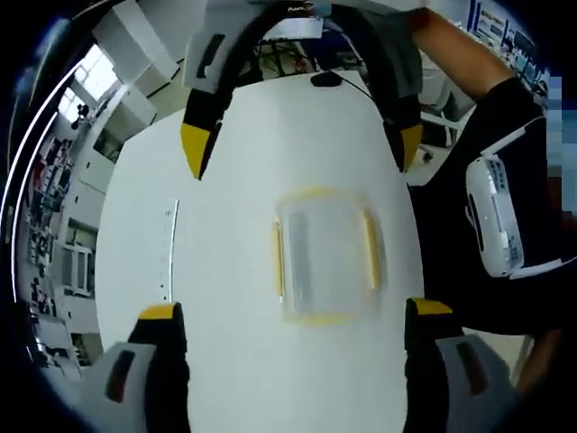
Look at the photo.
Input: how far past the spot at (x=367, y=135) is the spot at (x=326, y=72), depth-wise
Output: 7.5 cm
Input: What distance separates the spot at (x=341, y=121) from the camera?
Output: 43.2 cm
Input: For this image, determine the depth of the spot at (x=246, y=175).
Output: 43.0 cm
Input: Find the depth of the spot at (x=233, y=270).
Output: 36.7 cm
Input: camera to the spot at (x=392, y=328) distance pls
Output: 27.7 cm
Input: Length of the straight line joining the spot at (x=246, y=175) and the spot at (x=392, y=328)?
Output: 45.3 cm
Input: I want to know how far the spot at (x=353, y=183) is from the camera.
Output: 37.6 cm
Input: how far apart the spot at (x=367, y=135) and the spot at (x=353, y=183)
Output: 14.1 cm
